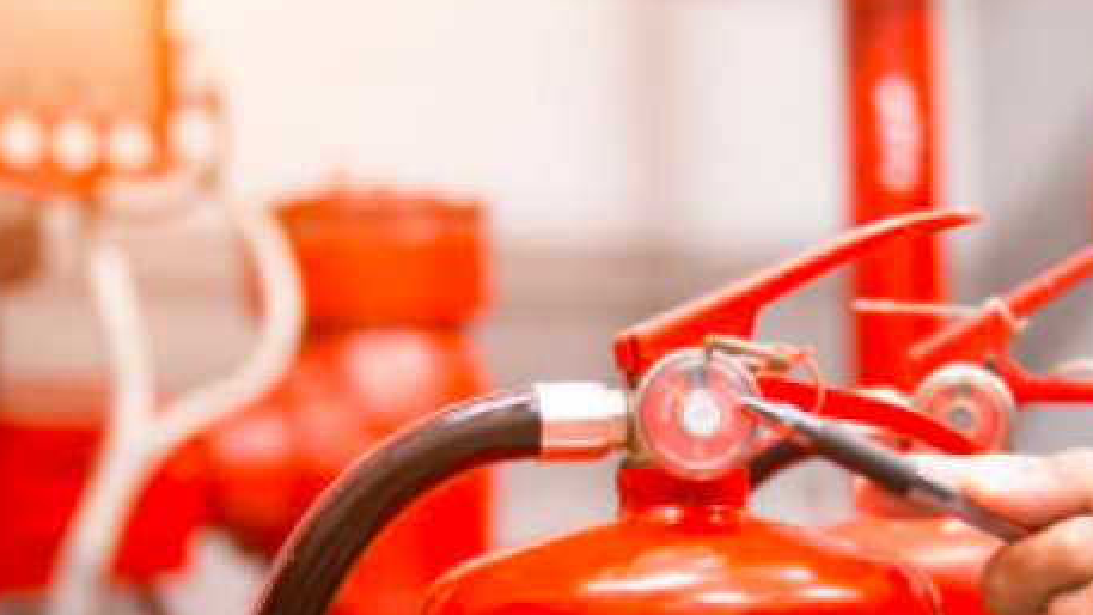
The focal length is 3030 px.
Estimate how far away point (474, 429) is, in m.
0.977
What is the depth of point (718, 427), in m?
0.963
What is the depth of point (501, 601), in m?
0.945
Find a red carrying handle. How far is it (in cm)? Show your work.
Pixel: (764, 288)
Edges: (615, 360), (969, 211)
Apparent size = sqrt((969 - 615)^2 + (360 - 211)^2) = 384 px
Actual size: about 12.3 cm
Distance = focal length * actual size / apparent size = 3030 * 12.3 / 384 = 97.1 cm
